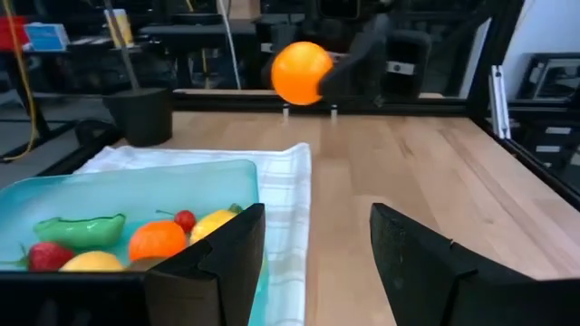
[request] To get the lemon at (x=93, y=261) centred in the shot as soon as possible, should the camera turn right or left?
[reply] left
[request] As seen from the camera, a string stretched from the gripper to the lemon would run in which direction, right or left?
[reply] left
[request] From the camera's view, to which side is the green pod displaced from the gripper, right or left?
[reply] left
[request] If the green pod must leave the photo by the nearest side, which way does it travel, left or right?
[reply] left
